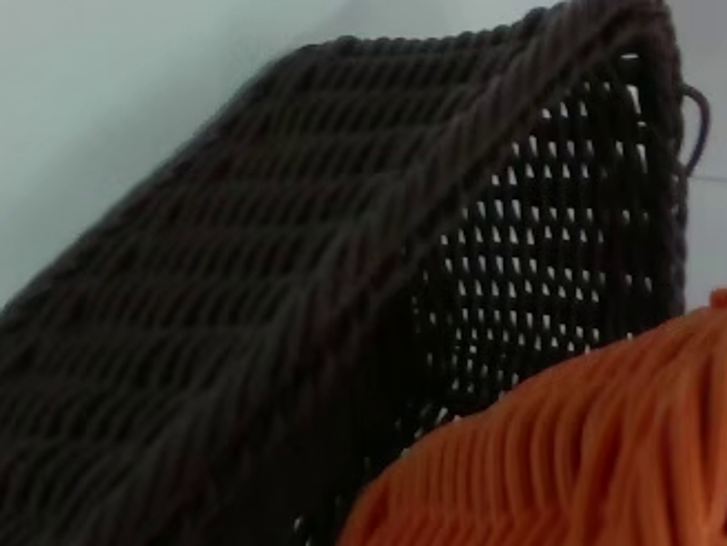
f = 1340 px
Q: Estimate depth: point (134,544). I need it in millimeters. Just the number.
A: 213
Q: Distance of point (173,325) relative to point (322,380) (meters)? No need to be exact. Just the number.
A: 0.04
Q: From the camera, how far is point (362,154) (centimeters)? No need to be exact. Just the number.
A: 31
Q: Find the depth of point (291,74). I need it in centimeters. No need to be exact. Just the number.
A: 38
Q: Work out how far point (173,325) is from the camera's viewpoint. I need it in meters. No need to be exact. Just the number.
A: 0.27
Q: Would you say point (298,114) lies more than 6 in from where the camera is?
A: Yes.
